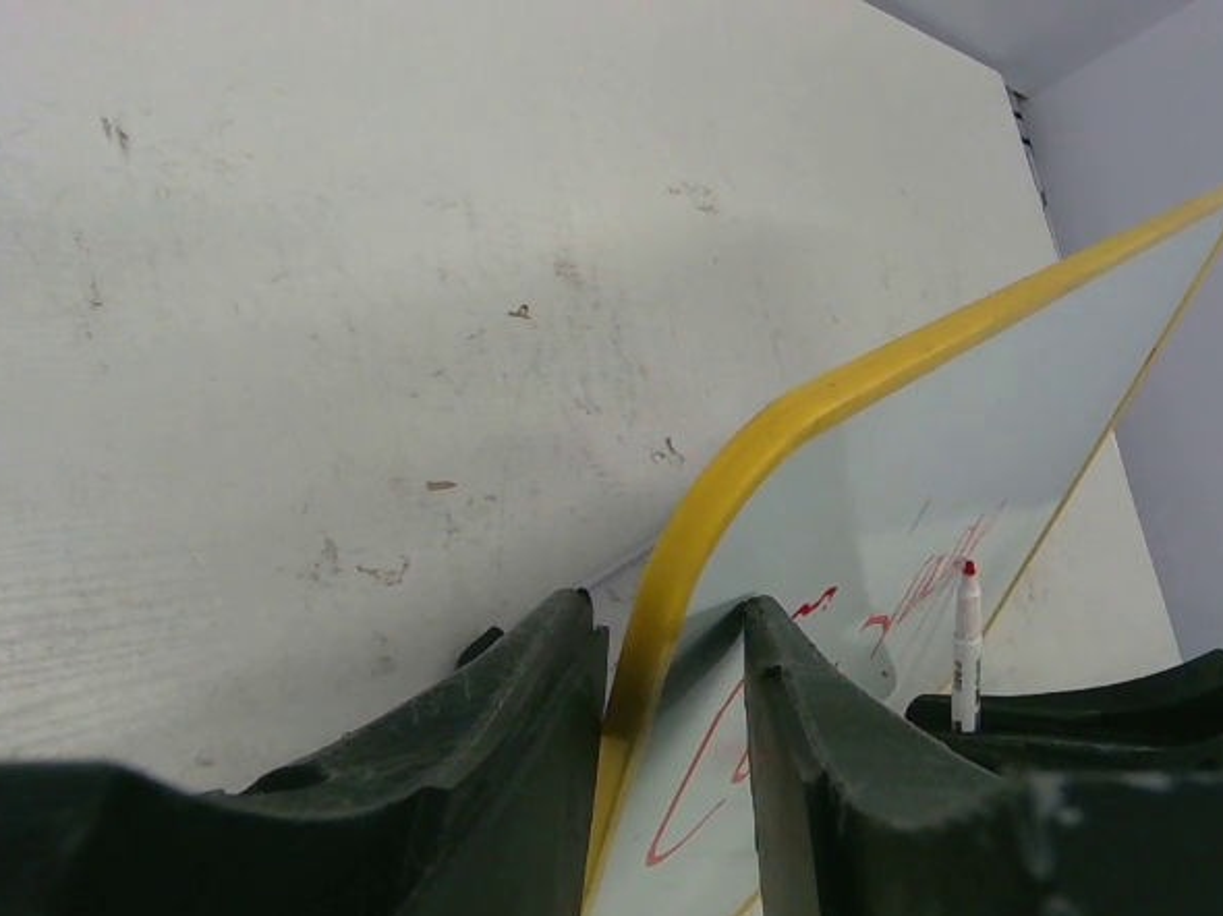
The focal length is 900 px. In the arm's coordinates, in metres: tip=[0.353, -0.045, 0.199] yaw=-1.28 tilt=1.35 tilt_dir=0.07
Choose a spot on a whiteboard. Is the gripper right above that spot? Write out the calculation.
Whiteboard: pixel (985, 396)
Where the gripper would land: (263, 723)
Gap right in the picture ~ 0.066 m
Gap up in the picture ~ 0.054 m
Picture right, in the arm's axes = (cos(yaw), sin(yaw)) = (cos(-1.28), sin(-1.28)) = (0.287, -0.958)
Picture up, in the arm's axes = (-sin(yaw), cos(yaw)) = (0.958, 0.287)
Move = gap right * picture right + gap up * picture up = 0.066 * (0.287, -0.958) + 0.054 * (0.958, 0.287) = (0.071, -0.048) m
Goal = tip + move = (0.353, -0.045) + (0.071, -0.048) = (0.424, -0.093) m
Distance to move = sqrt(0.071**2 + (-0.048)**2) = 0.086 m
Lined up (within 0.02 m)? 0.086 >= 0.02, so no
